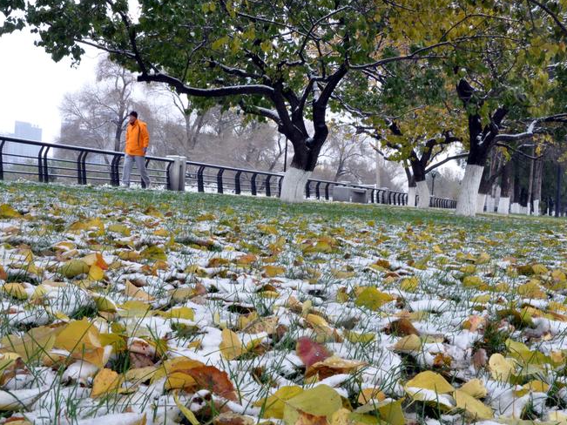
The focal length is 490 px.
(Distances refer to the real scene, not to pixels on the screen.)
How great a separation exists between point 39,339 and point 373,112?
54.3ft

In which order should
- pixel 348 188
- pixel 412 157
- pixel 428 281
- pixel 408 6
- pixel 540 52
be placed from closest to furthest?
pixel 428 281, pixel 540 52, pixel 408 6, pixel 412 157, pixel 348 188

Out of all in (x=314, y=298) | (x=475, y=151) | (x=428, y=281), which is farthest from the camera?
(x=475, y=151)

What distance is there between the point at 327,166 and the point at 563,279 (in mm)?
54247

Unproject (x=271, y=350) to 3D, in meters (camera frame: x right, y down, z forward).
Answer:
(-0.04, 0.47, 1.69)

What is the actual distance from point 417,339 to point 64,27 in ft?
38.7

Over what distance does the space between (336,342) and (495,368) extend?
0.53 meters

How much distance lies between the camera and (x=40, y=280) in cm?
233

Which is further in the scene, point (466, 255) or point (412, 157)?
point (412, 157)

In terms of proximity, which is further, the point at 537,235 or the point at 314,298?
the point at 537,235

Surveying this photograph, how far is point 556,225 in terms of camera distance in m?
15.4

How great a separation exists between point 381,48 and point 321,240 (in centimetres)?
1352

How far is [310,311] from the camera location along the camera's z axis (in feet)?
7.14

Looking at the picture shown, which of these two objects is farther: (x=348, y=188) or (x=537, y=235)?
(x=348, y=188)

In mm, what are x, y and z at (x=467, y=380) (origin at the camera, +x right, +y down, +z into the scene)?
(590, 539, 1602)

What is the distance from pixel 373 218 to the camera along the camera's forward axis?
1066 centimetres

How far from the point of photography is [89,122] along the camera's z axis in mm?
40392

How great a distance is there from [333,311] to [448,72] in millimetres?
9873

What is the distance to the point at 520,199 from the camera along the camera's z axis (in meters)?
50.6

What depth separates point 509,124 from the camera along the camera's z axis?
64.7 feet

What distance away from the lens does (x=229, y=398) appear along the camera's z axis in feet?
3.92

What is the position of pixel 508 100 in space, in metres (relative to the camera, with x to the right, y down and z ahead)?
(4.85, -2.42, 10.78)

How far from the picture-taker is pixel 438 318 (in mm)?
2307
